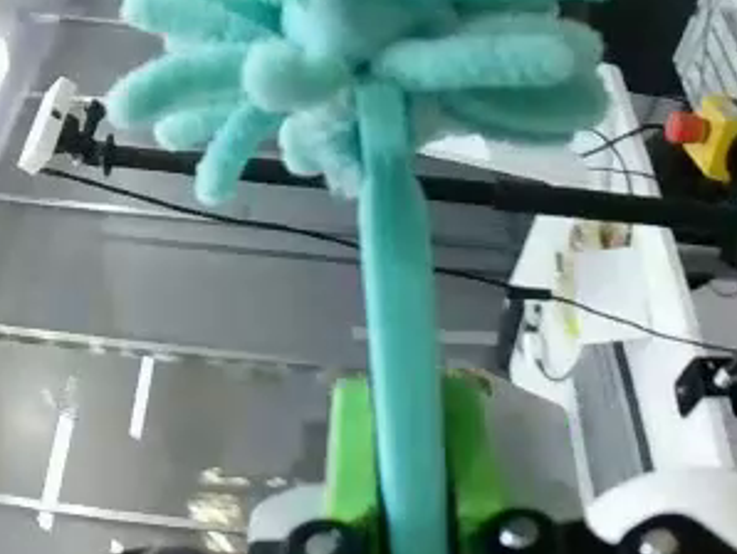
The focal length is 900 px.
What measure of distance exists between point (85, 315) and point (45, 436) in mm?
497

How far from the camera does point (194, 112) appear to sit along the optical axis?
14.5cm

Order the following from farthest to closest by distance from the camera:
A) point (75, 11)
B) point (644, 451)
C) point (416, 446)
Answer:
point (75, 11) → point (644, 451) → point (416, 446)

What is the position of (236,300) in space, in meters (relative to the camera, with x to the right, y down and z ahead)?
(-0.486, 0.090, 3.251)

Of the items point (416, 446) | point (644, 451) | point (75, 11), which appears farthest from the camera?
point (75, 11)

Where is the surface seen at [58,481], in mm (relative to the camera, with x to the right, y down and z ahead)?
(-985, 665, 2685)

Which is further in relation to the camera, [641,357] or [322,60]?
[641,357]

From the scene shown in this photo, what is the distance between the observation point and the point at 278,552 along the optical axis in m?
0.123

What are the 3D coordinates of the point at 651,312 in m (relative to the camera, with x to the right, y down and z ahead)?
(0.311, 0.043, 0.949)

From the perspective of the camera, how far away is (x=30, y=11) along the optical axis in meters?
3.847

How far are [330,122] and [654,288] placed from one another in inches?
34.72

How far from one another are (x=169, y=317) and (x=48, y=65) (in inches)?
60.02

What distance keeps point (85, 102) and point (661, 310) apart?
63.5 centimetres

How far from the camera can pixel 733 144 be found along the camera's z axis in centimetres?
95.2

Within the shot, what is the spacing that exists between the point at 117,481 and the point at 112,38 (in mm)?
2257

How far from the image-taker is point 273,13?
0.139 metres

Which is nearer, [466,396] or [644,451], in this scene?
[466,396]

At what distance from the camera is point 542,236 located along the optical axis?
1423 mm

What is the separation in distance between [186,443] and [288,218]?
1.144 m

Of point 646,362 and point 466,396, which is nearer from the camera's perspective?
point 466,396

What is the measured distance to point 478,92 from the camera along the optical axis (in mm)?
142

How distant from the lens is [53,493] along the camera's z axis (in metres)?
2.669

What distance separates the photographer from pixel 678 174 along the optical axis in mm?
1025
